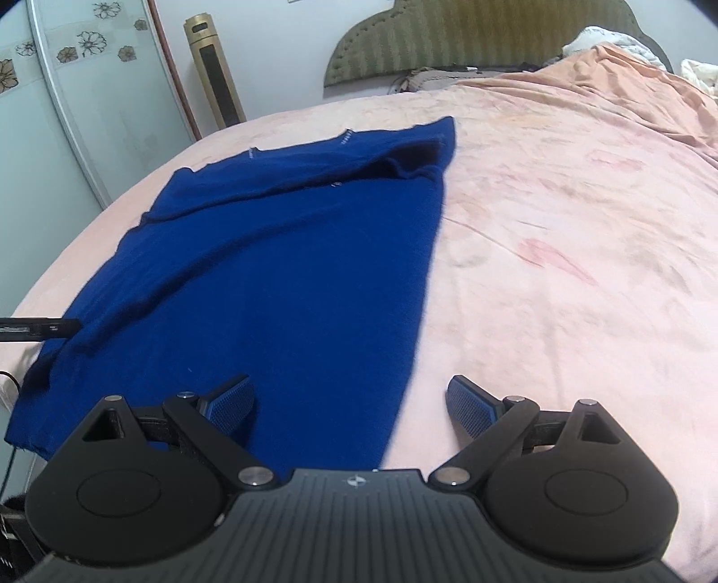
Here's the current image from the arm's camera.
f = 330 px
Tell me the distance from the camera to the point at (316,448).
About 13.9 cm from the camera.
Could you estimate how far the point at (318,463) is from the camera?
Roughly 13.3 cm.
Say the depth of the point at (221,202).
Roughly 38.3 cm from the viewpoint.
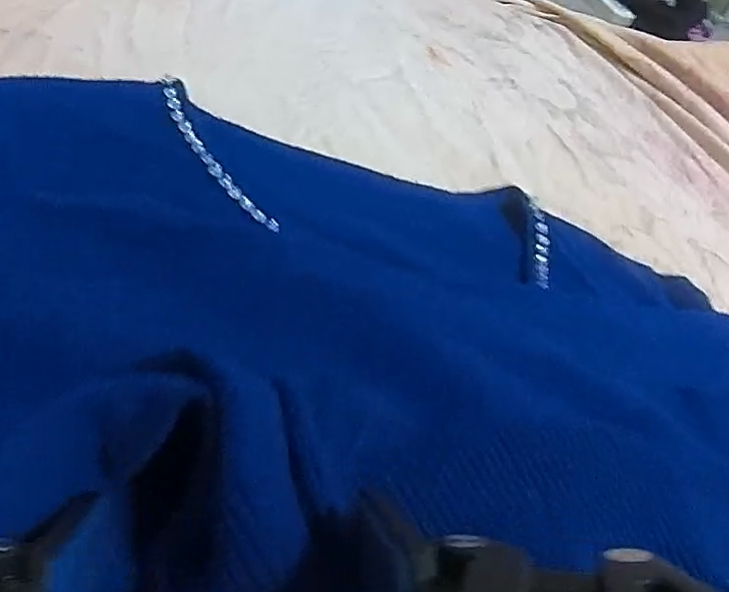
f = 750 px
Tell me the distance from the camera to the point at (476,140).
About 42.1 cm from the camera.
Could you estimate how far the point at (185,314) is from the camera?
Roughly 21.2 cm.
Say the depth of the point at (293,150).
Roughly 32.0 cm from the viewpoint.
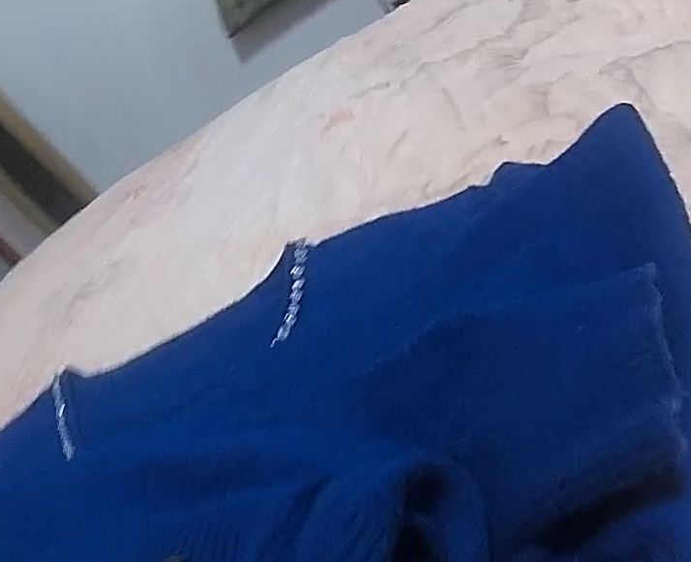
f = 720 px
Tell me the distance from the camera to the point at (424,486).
About 13.2 cm from the camera.
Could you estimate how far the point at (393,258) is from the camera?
Roughly 28.4 cm.
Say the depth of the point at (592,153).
Roughly 22.1 cm from the viewpoint.
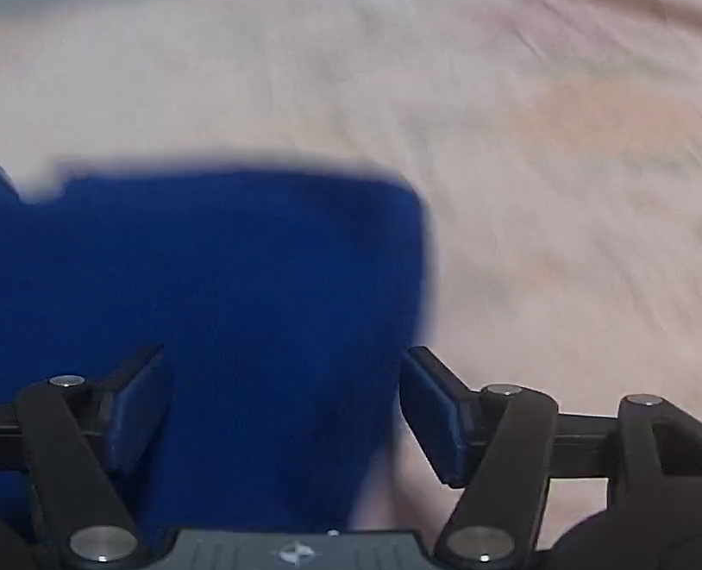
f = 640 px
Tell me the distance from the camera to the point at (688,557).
About 5.6 cm from the camera.
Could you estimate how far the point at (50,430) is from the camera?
Roughly 8.0 cm.
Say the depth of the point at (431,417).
Roughly 11.3 cm from the viewpoint.
